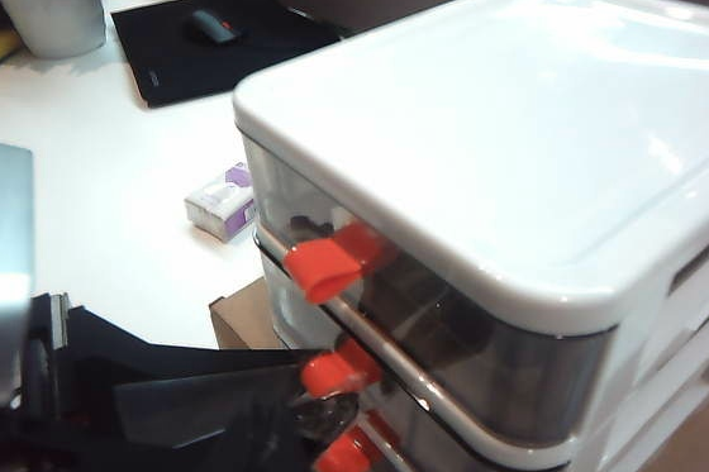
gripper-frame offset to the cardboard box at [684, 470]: right by 153 millimeters, down by 132 millimeters and forward by 80 millimeters
